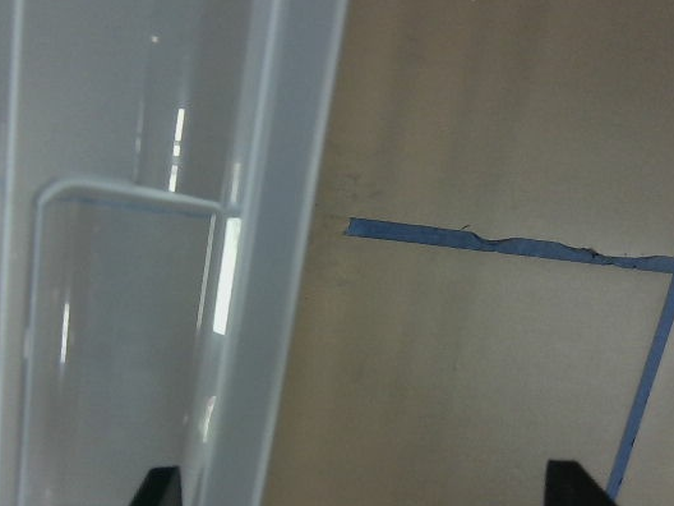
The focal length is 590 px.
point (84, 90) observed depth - 281 millimeters.
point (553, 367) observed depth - 366 millimeters.
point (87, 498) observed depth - 334 millimeters.
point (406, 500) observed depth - 372 millimeters.
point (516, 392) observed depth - 366 millimeters.
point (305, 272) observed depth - 323 millimeters.
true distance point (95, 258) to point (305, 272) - 110 millimeters.
